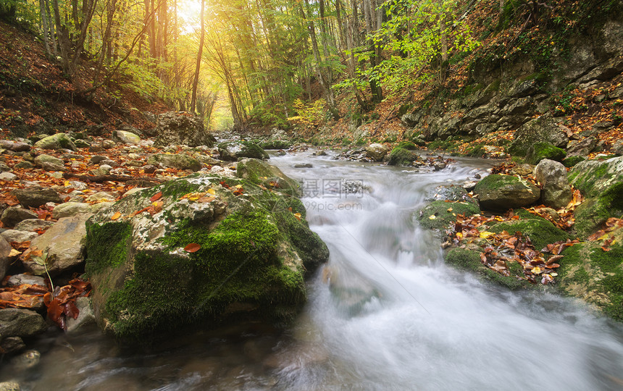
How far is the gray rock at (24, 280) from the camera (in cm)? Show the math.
Edges: (8, 279), (44, 279)
True size: about 33.2 cm
Size in the image = 44 - 8 = 36 px
Focal length: about 240 px
Distance = focal length * true size / size in the image = 240 * 33.2 / 36 = 221.3 cm
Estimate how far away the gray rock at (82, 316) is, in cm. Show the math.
Edges: (78, 297), (78, 328)
True size: about 27.6 cm
Size in the image = 328 - 297 = 31 px
Distance = focal length * true size / size in the image = 240 * 27.6 / 31 = 213.7 cm
